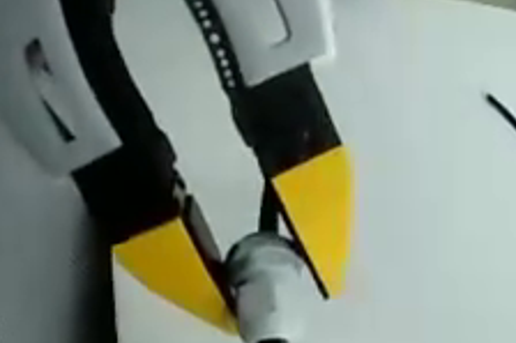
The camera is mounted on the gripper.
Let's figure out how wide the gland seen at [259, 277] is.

2.2 centimetres.

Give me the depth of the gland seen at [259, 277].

12.7 centimetres.

